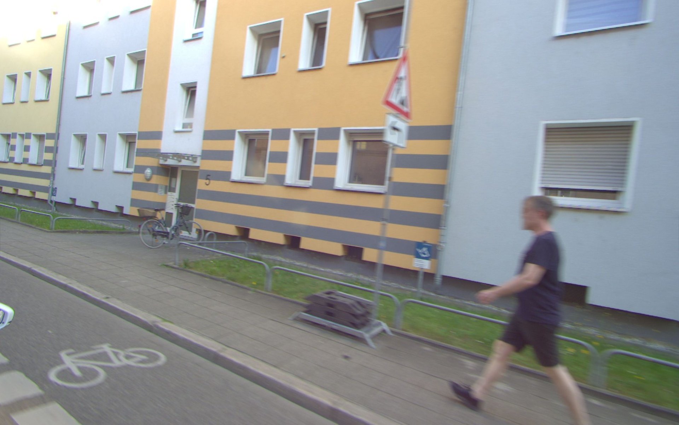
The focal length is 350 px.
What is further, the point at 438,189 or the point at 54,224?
the point at 54,224

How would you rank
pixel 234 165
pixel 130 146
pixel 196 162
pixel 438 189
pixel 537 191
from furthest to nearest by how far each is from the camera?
pixel 130 146, pixel 196 162, pixel 234 165, pixel 438 189, pixel 537 191

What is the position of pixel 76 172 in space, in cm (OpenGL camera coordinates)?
(-1056, 190, -1393)

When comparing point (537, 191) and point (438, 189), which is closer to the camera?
point (537, 191)

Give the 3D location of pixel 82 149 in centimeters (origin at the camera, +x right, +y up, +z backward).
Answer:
(-1082, 291, -1463)

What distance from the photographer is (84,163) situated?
13585mm

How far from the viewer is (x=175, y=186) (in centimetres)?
1143

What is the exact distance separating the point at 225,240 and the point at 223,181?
1616 mm

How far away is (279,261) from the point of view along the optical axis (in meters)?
8.29

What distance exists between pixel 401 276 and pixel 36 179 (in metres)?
17.2

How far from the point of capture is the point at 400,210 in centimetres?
723

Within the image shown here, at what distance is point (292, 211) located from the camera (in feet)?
28.2

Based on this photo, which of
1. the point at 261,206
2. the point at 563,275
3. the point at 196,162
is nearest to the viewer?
the point at 563,275

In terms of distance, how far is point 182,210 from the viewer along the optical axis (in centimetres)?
963

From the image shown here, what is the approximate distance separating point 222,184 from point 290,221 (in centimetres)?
263

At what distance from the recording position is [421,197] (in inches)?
276

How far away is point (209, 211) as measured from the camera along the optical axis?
1002 cm

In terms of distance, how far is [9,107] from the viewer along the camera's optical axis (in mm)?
16868

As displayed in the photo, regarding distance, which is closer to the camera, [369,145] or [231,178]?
[369,145]

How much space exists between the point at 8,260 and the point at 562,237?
848 cm

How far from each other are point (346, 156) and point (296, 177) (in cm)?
153

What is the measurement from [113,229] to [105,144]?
3776mm

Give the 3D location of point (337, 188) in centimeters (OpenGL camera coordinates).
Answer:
(-7, 74, -790)
